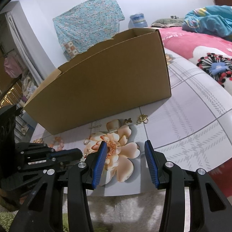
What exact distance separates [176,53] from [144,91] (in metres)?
0.215

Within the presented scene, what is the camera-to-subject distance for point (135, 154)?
14.0 centimetres

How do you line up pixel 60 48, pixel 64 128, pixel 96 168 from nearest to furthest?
1. pixel 96 168
2. pixel 64 128
3. pixel 60 48

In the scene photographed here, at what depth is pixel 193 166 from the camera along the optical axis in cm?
9.1

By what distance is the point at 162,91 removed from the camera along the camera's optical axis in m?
0.164

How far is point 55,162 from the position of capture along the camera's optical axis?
0.128m

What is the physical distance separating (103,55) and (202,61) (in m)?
0.223

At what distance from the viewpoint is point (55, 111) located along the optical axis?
0.195m

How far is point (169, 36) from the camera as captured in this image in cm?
32.8

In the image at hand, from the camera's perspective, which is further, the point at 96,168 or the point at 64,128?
the point at 64,128

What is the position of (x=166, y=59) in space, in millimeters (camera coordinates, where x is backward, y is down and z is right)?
(-238, -151, 130)

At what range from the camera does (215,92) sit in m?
0.115

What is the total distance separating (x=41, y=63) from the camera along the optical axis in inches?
55.05

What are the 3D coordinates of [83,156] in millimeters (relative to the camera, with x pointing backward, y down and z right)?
(-174, 70, -56)

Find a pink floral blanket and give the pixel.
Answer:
(218,71)

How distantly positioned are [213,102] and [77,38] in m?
2.337

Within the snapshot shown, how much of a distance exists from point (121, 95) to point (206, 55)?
0.228m

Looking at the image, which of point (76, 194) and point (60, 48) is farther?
point (60, 48)
